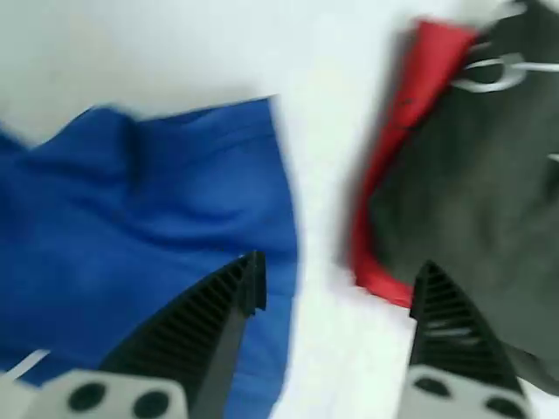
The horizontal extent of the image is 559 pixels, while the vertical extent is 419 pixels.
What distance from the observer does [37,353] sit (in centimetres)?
19.6

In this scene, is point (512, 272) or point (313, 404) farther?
point (313, 404)

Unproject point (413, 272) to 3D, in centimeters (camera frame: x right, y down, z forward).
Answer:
(6.3, 3.1, 18.1)

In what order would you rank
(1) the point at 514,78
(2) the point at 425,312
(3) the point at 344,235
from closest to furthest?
(2) the point at 425,312
(1) the point at 514,78
(3) the point at 344,235

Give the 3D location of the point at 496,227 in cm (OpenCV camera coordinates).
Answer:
(9.6, 1.0, 17.2)

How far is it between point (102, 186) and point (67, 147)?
2.3 cm

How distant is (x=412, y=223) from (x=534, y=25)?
10.2cm

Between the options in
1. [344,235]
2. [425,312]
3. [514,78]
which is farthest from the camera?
[344,235]

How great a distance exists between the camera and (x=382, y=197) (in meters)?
0.19

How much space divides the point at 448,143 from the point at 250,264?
0.363 feet

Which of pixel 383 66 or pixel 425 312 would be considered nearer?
pixel 425 312

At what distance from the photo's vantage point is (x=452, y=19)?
20.2 cm

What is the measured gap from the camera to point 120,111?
0.615 ft

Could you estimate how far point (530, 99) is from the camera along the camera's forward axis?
6.63 inches

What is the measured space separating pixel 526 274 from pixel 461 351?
0.12 meters

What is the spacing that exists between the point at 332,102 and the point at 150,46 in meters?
0.09

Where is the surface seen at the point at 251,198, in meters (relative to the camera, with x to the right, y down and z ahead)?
(-0.011, -0.003, 0.193)

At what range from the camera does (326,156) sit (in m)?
0.20

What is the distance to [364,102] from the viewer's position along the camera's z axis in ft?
0.66

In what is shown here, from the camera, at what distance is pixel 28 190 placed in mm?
184

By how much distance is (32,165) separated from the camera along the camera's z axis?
18.3 centimetres

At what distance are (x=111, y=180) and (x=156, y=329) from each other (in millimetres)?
113

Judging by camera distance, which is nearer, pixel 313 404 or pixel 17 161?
pixel 17 161
